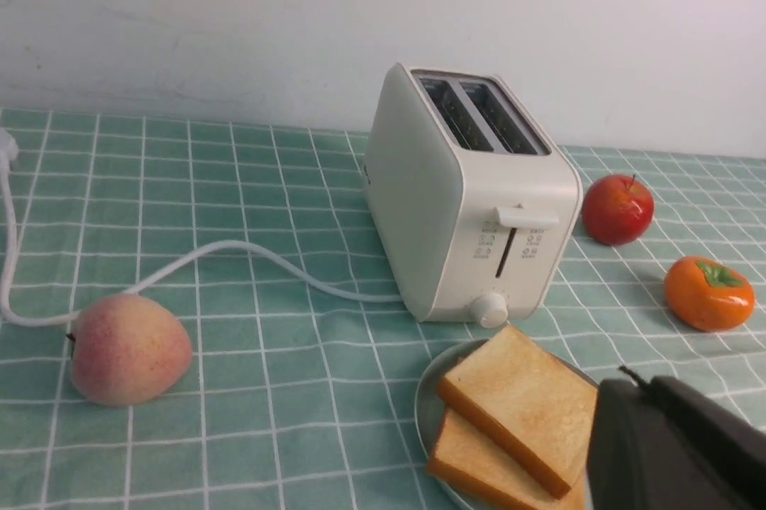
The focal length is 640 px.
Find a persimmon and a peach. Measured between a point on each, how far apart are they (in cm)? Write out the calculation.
Persimmon: at (708, 292), depth ≈ 62.6 cm
Peach: at (132, 351), depth ≈ 41.7 cm
Offset across the image ≈ 47.8 cm
Depth offset = 62.6 − 41.7 = 20.9 cm
Straight-line distance = √(offset across the image² + depth offset²) = √(47.8² + 20.9²) = 52.2 cm
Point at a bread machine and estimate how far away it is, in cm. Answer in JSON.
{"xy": [472, 183], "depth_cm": 48.9}
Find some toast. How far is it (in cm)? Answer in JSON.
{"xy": [513, 390], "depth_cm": 47.6}
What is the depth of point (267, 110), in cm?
78.0
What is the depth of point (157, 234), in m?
0.583
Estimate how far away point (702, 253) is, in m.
0.809
